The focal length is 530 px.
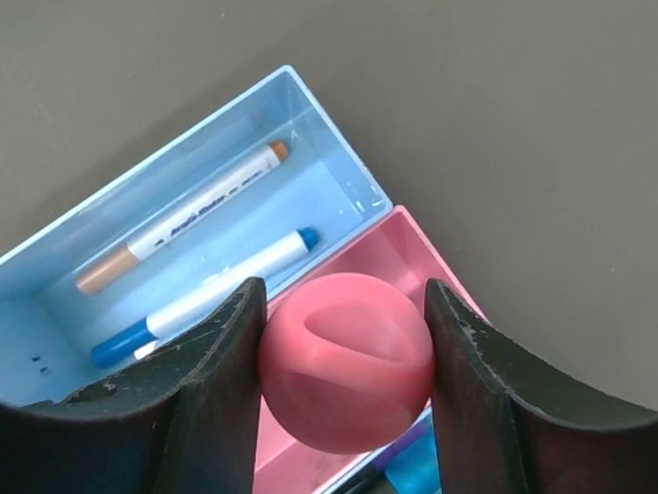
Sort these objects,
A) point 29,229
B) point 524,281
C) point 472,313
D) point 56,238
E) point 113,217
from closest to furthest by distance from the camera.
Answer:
1. point 472,313
2. point 56,238
3. point 113,217
4. point 29,229
5. point 524,281

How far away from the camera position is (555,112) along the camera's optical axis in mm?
298

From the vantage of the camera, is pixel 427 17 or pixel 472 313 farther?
pixel 427 17

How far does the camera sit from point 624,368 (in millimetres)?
304

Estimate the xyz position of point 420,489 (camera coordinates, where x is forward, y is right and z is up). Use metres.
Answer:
(0.274, 0.047, -0.123)

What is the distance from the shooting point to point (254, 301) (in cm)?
12.7

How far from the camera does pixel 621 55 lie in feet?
0.985

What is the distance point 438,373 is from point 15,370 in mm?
183

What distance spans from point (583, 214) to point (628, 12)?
0.412 feet

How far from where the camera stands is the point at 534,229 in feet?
0.977

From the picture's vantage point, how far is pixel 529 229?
29.7 centimetres

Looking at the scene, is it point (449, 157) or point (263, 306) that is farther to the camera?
point (449, 157)

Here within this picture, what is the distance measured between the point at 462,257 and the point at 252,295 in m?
0.189

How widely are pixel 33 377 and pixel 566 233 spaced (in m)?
0.276

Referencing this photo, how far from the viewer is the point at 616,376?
0.303m

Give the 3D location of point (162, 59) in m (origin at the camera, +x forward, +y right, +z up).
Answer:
(0.280, -0.087, 0.099)

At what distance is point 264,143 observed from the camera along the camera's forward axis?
0.278 metres

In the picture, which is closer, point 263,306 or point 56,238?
point 263,306

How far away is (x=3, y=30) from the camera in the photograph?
0.898 feet

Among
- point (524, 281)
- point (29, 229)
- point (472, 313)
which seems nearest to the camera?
point (472, 313)

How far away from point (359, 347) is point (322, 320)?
0.010 meters

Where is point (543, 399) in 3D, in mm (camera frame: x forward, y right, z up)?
(72, 29, -21)

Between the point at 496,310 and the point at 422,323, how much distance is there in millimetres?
181
